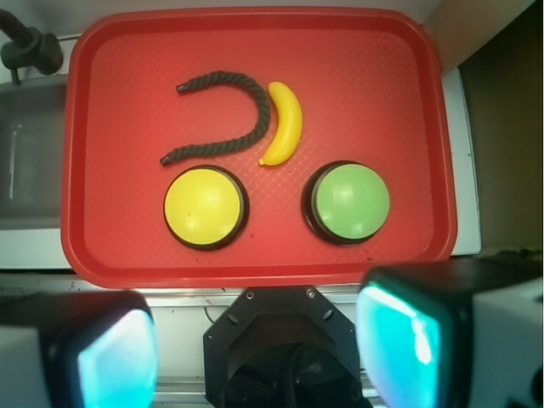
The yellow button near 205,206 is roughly 0.07 metres across.
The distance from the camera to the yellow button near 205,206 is 0.26 metres.
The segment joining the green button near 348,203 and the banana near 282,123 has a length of 0.10 metres.
